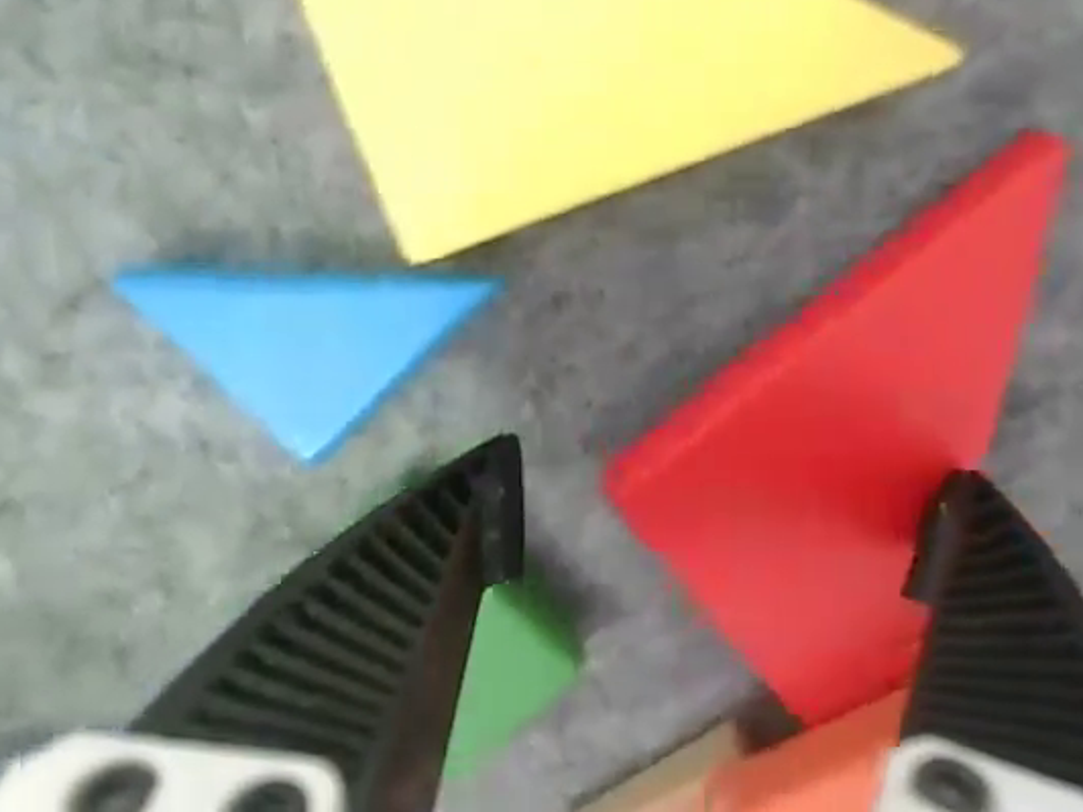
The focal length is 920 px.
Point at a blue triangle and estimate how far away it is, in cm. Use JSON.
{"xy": [300, 334], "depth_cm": 11.3}
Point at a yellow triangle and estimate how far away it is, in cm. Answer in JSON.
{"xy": [556, 19], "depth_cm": 10.6}
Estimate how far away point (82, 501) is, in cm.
12.7
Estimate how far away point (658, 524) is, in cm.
12.1
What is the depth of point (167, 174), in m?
0.116
